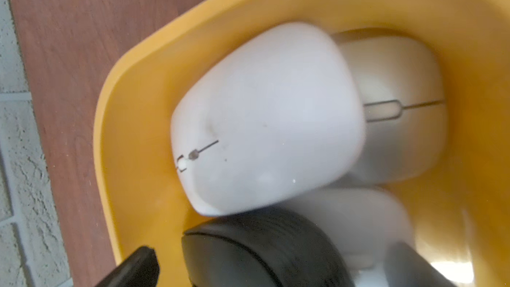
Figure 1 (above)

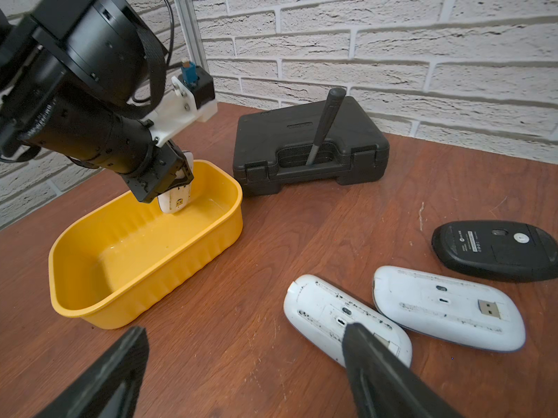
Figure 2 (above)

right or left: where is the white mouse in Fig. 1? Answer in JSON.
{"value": "right"}
